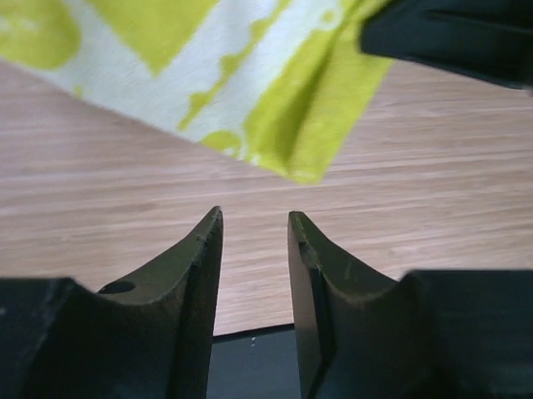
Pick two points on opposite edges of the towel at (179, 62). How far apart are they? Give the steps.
Actual size: about 18.7 cm
Opposite edges: (8, 62), (390, 62)
Size in the image = 390 - 8 = 382 px
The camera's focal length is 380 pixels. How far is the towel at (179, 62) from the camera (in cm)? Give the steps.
Distance = focal length * actual size / size in the image = 380 * 18.7 / 382 = 18.6 cm
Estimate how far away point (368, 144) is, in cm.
24.1
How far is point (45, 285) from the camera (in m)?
0.03
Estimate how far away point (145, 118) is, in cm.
18.8
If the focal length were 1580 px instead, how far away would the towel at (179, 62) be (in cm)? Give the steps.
Distance = focal length * actual size / size in the image = 1580 * 18.7 / 382 = 77.3 cm
